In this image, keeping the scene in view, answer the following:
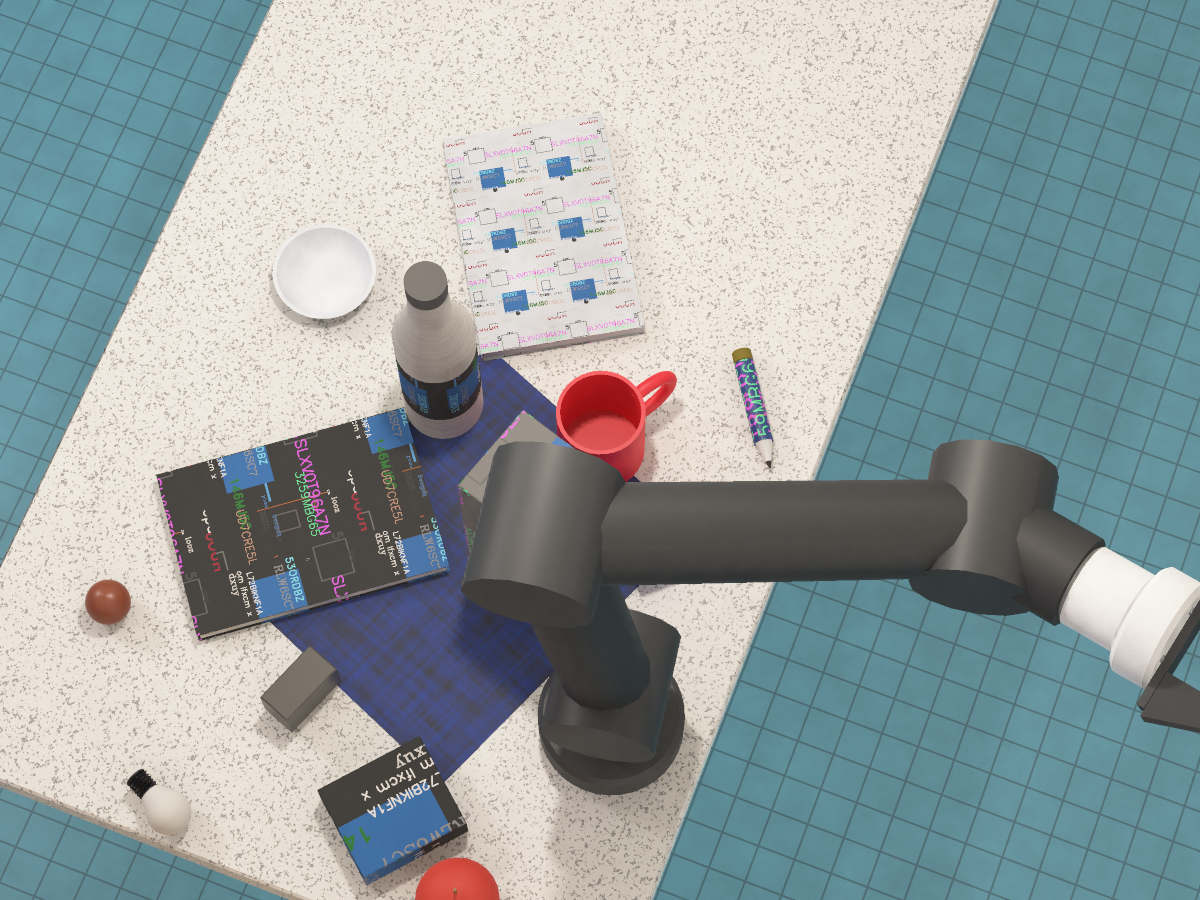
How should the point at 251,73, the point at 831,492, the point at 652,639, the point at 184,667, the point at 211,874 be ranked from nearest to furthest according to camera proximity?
the point at 831,492 < the point at 652,639 < the point at 184,667 < the point at 251,73 < the point at 211,874

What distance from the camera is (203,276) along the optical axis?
224.0 centimetres

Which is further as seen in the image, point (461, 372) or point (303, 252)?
point (303, 252)

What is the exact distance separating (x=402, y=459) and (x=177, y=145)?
1.041 m

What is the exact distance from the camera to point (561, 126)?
7.432ft

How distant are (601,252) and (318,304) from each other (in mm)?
222

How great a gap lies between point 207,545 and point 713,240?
45.8cm

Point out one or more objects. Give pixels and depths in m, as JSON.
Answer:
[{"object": "ball", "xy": [108, 602], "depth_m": 2.115}, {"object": "mug", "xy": [610, 416], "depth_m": 2.193}]

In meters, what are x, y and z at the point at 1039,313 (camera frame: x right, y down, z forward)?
(0.462, -0.144, 3.034)

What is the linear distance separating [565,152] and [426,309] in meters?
0.310

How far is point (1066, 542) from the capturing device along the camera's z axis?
178.4 cm

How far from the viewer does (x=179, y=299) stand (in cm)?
223.3

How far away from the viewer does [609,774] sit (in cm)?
206.5

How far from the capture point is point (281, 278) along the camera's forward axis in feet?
7.297

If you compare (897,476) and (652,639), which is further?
(897,476)

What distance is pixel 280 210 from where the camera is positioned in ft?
7.410

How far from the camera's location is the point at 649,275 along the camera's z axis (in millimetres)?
2238

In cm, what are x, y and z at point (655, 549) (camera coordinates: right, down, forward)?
(3.3, 5.9, 172.2)
